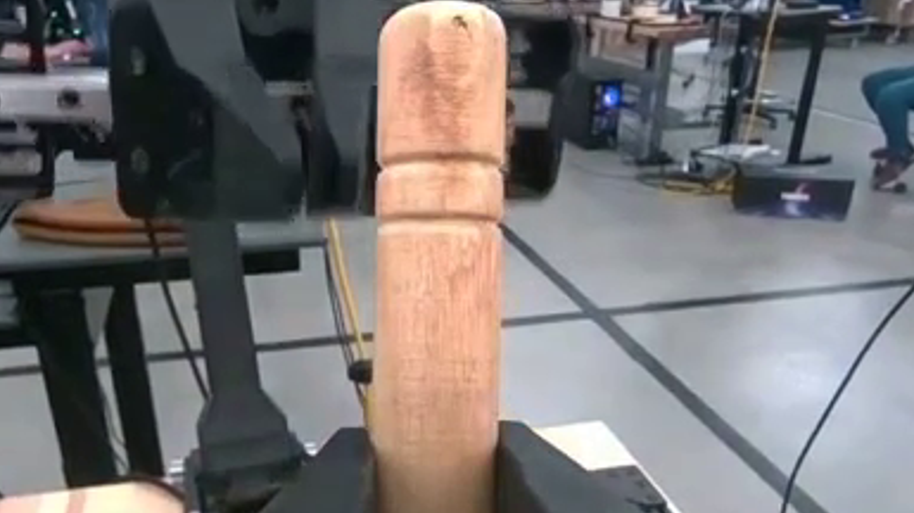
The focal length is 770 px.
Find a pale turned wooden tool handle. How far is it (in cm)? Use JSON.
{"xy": [435, 397], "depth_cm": 9.6}
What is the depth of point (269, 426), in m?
0.622
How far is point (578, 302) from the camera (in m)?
3.227
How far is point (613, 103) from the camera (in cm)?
532.0
